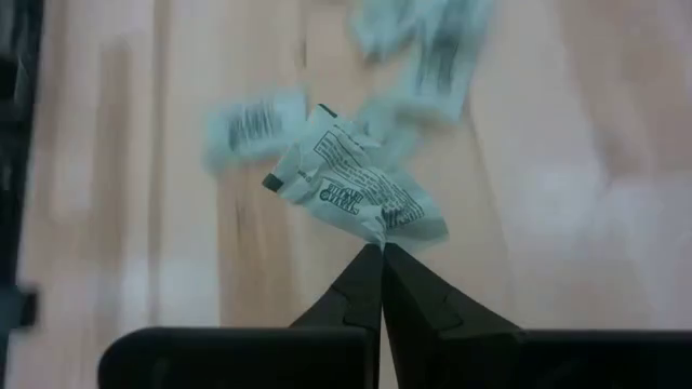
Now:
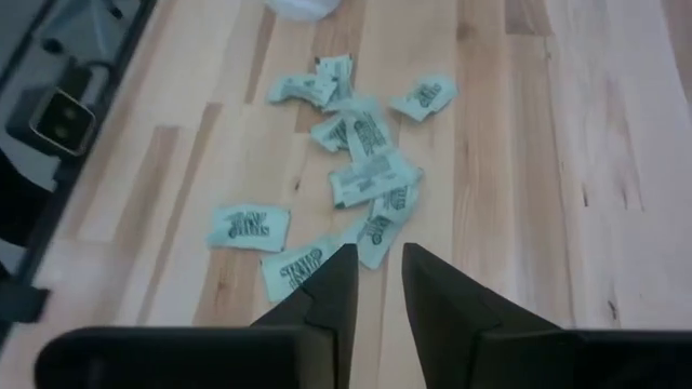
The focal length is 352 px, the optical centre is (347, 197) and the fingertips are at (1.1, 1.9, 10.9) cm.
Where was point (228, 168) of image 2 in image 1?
[205, 63]
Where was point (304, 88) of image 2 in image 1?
out of view
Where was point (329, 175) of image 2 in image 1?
[346, 17]
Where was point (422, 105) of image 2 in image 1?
out of view
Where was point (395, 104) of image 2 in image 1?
out of view
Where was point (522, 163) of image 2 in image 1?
out of view
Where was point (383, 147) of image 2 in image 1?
out of view
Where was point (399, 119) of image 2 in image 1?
out of view
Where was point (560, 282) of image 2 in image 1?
out of view
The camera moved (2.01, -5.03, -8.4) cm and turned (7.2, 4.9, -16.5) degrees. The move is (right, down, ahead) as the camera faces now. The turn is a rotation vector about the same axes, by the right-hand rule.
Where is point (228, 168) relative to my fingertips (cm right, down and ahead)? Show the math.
In image 1: (205, 63)
Lens distortion: small
Without the rotation = (205, 63) rotated by (-7.2, -4.9, 16.5) degrees = (214, 70)
Disparity in y = 70 - 168 = -98 px
Pixels from centre = 70 - 197 = -127 px
Depth = (focal length · move down - pixels from centre · move ahead) / disparity = (352 · (-5.03) - (-127) · (-8.4)) / (-98) = (-1770.56 - 1066.8) / (-98) = -2837.36 / (-98) = 29.0 cm
Right of the camera = (x - centre x) · depth / focal length = (228 - 347) · 29.0 / 352 = -9.8 cm
Down from the camera = (y - centre y) · depth / focal length = (168 - 197) · 29.0 / 352 = -2.4 cm
From the fingertips = (right, down, depth) - fingertips = (-9.8, -2.4, 29.0) - (1.1, 1.9, 10.9) = (-10.9, -4.3, 18.1) cm
Between the fingers? no
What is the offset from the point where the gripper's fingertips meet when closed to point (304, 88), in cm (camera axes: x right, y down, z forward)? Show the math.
In image 1: out of view, so can't triangulate
Depth by eye ≈ 30.4 cm
Right of the camera = (x - centre x) · depth / focal length = (304 - 347) · 30.4 / 352 = -3.7 cm
Down from the camera = (y - centre y) · depth / focal length = (88 - 197) · 30.4 / 352 = -9.4 cm
From the fingertips = (right, down, depth) - fingertips = (-3.7, -9.4, 30.4) - (1.1, 1.9, 10.9) = (-4.8, -11.3, 19.5) cm
Between the fingers? no
